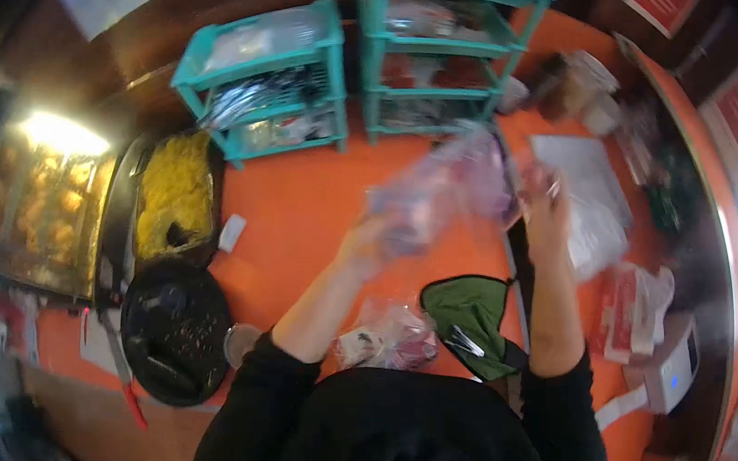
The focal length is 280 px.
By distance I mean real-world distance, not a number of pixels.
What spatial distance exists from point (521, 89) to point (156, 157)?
1025 mm

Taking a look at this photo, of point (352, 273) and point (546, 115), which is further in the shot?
point (546, 115)

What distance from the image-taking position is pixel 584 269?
47.9 centimetres

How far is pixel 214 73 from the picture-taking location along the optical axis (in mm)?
382

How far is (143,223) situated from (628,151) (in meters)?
1.428

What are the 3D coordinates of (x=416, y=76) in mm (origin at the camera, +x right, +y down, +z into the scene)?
(107, -358, 573)

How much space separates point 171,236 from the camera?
0.574m

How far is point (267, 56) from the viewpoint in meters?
0.382

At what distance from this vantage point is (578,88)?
0.528 m

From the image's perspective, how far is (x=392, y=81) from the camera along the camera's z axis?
1.901 ft

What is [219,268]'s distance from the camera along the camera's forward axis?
0.549 meters

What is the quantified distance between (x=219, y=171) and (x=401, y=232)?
53.7 centimetres

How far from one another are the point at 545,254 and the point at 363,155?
495 millimetres

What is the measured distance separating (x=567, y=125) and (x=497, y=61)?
291 mm

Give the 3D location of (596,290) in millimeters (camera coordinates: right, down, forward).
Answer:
(504, 123, 461)

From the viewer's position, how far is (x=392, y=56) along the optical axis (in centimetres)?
57.1

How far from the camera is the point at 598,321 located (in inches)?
17.34

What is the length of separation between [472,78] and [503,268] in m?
0.441

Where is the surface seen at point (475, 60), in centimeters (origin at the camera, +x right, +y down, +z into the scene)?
(25.1, -41.6, 55.6)
